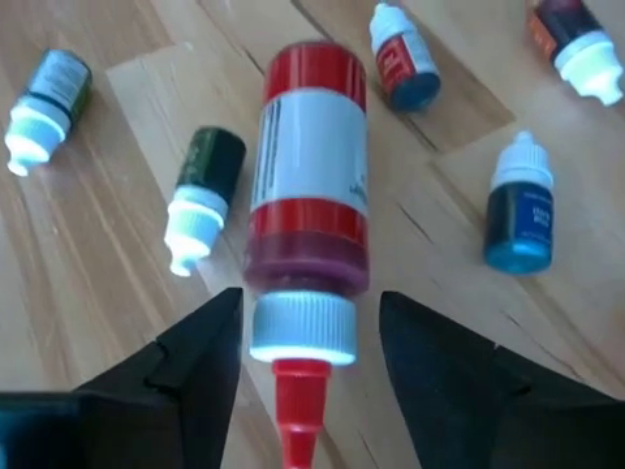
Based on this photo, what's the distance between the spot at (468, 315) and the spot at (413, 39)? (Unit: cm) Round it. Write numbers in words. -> ten centimetres
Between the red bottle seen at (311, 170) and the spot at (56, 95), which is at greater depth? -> the spot at (56, 95)
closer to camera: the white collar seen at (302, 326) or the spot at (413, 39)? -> the white collar seen at (302, 326)
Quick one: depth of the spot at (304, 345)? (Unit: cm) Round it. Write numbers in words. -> nine centimetres
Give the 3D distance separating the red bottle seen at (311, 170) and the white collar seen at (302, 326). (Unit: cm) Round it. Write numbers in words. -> four centimetres
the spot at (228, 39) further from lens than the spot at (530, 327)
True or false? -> true
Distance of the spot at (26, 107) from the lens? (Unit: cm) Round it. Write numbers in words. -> fourteen centimetres
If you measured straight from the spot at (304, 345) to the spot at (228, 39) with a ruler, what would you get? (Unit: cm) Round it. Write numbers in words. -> fifteen centimetres
